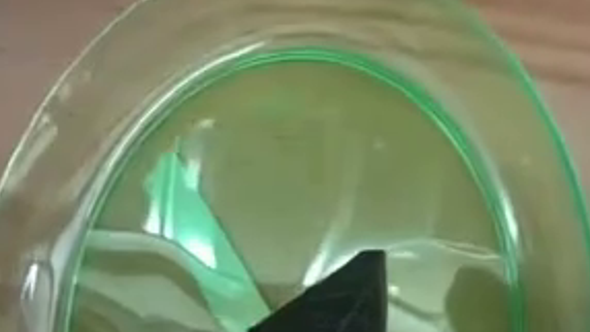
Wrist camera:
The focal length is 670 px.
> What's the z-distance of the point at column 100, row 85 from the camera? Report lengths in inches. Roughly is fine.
8 inches
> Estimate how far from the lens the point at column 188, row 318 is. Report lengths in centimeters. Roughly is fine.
16 centimeters
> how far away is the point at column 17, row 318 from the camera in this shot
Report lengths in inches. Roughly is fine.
8 inches
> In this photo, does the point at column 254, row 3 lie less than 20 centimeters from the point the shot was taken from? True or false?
True
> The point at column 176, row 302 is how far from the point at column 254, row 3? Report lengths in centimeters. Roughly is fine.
7 centimeters
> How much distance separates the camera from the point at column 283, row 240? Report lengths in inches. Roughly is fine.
6 inches
